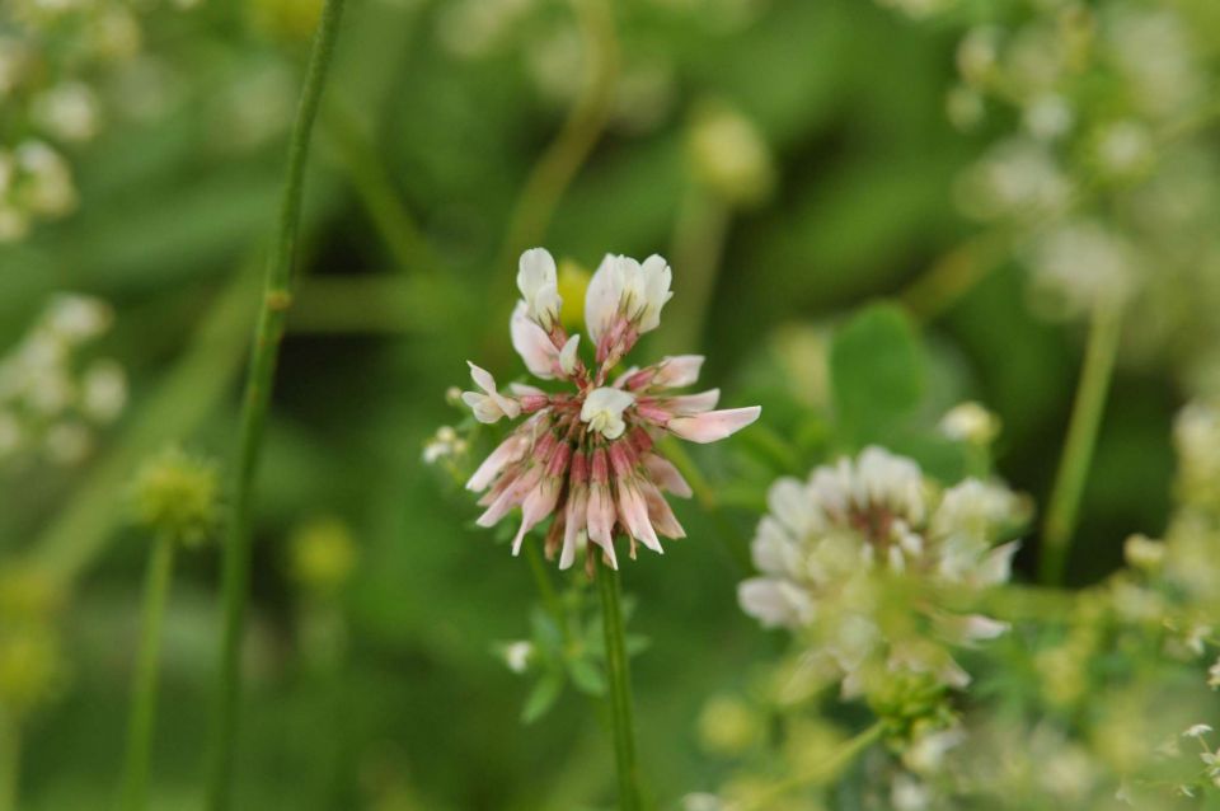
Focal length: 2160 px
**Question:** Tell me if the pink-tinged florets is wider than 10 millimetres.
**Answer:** yes

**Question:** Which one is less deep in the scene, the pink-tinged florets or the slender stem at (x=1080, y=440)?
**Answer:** the pink-tinged florets

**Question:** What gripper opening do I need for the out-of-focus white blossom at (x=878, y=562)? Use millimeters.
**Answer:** 20 millimetres

